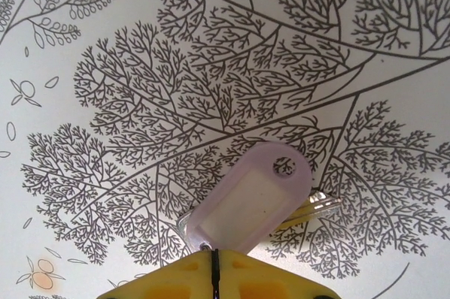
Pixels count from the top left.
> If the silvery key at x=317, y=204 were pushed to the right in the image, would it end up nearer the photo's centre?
no
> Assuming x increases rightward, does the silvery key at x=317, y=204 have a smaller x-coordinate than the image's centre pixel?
no
